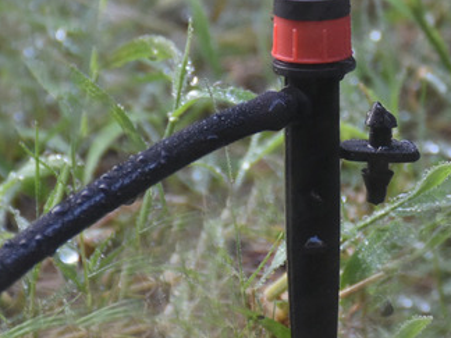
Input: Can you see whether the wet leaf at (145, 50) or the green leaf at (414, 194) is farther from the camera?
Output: the wet leaf
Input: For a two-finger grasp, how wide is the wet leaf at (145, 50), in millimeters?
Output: 6 mm
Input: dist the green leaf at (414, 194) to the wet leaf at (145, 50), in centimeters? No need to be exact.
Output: 8 cm
